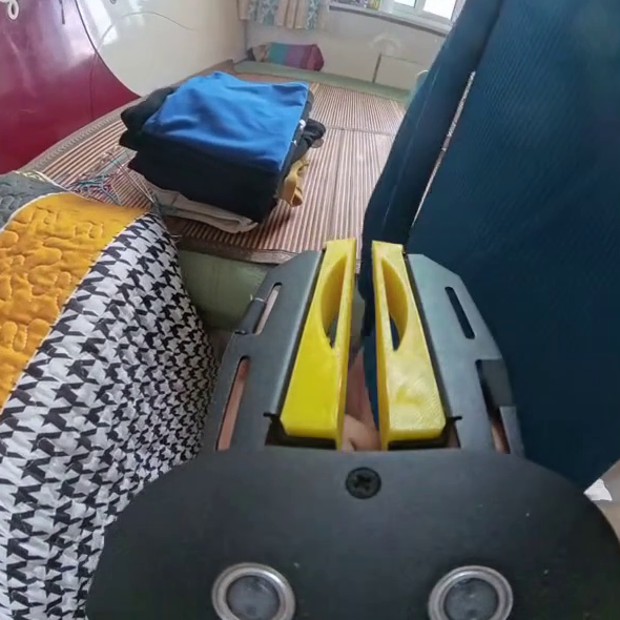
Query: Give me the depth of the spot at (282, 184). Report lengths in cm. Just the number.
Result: 51.2
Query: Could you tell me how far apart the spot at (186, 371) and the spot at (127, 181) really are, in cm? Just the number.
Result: 47.1
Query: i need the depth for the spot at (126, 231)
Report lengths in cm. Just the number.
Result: 35.8
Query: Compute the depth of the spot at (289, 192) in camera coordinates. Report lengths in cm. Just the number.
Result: 52.8
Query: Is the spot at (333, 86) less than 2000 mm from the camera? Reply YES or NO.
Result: YES
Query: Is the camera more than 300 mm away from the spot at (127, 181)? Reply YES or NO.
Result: YES
